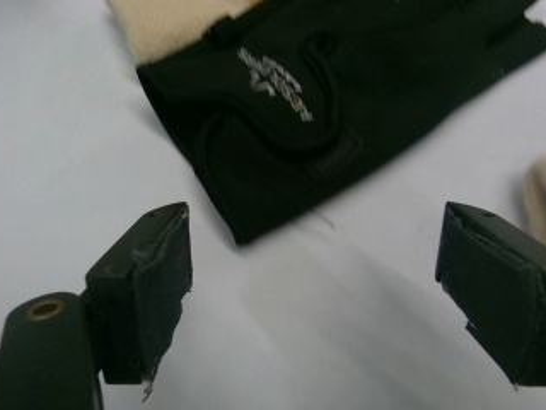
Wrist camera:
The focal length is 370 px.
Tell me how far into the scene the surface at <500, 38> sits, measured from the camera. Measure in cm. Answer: 16.7
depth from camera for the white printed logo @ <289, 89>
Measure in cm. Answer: 14.5
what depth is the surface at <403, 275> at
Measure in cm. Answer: 12.6
